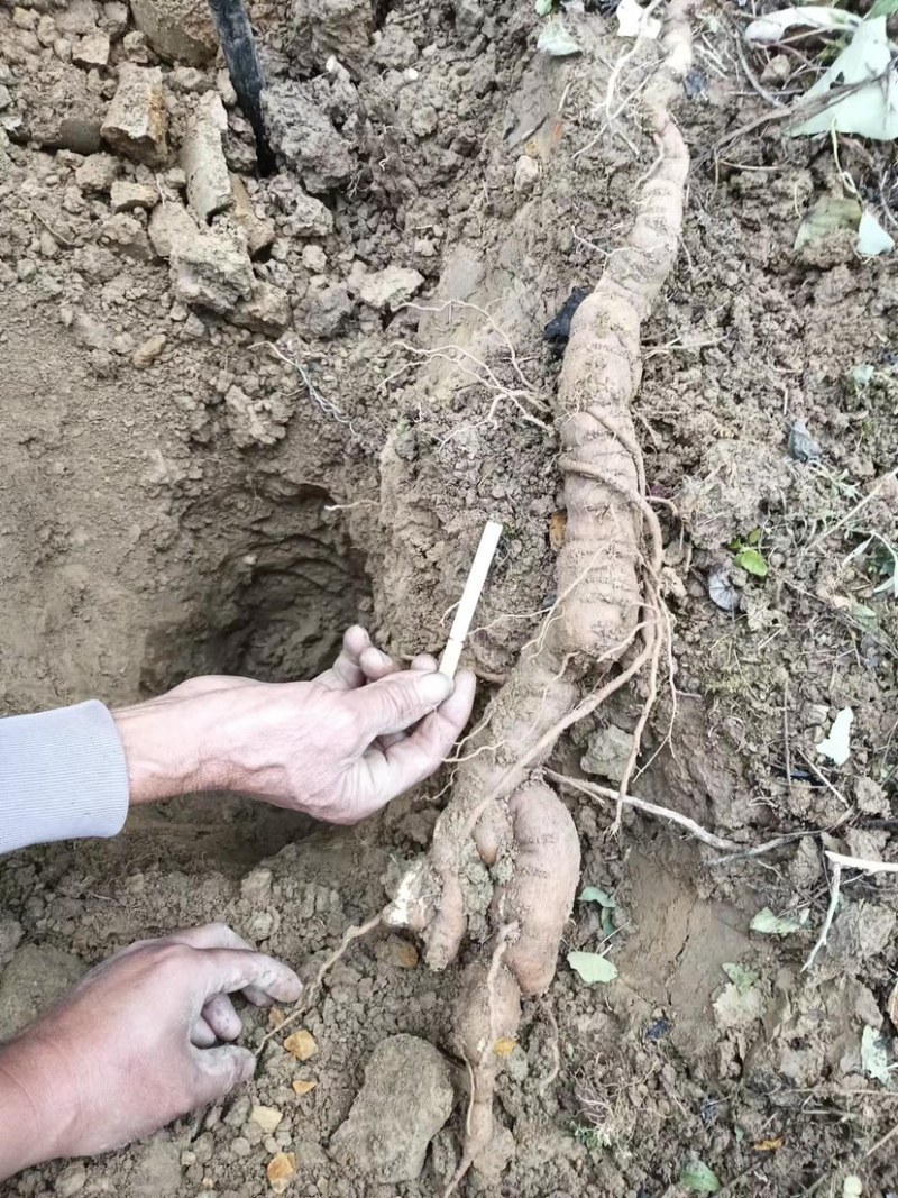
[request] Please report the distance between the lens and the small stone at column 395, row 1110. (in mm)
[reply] It's roughly 496 mm from the lens.
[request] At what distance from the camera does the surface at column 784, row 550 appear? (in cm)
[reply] I'd say 52 cm.
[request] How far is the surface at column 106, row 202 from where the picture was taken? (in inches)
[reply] 24 in.
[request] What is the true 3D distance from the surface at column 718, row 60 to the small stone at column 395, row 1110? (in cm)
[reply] About 59 cm apart.
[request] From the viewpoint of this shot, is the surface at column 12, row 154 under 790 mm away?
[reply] yes
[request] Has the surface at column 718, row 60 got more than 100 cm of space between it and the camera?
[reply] no
